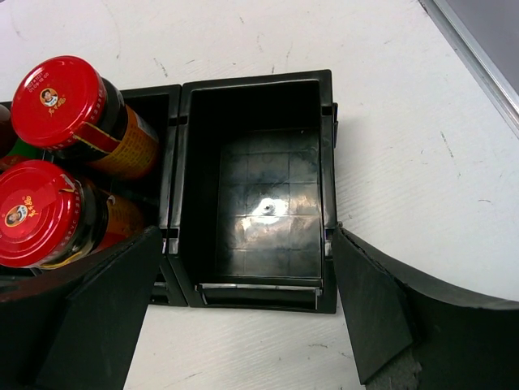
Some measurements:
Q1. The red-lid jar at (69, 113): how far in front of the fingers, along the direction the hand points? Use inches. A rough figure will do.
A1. 3

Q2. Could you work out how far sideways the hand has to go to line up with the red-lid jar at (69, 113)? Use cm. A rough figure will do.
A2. left: 11

